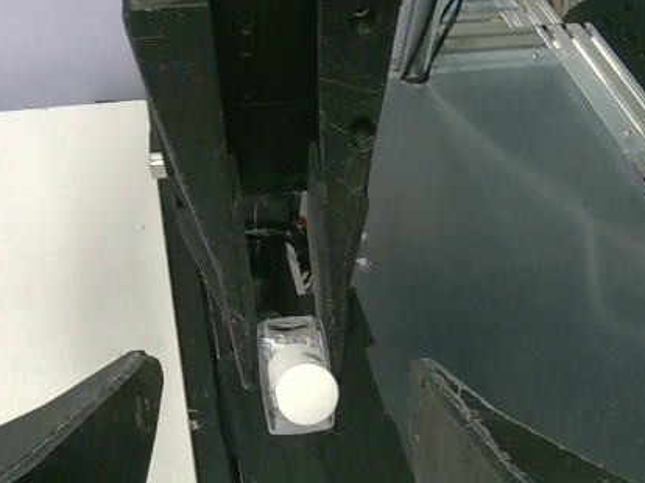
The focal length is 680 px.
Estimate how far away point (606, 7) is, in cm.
111.3
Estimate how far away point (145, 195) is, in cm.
69.1
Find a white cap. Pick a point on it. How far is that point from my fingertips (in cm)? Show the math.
Where the fingertips would meet: at (279, 370), depth ≈ 14.9 cm
White cap: at (304, 385), depth ≈ 16.5 cm
Ahead = object depth - fingertip depth = 16.5 - 14.9 = 1.6 cm
Right of the fingertips ≈ 0.5 cm
Down from the fingertips ≈ 0.6 cm
Straight-line distance = sqrt(ahead^2 + right^2 + down^2) = sqrt(1.6^2 + 0.5^2 + 0.6^2) = 1.8 cm
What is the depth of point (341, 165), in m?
0.198
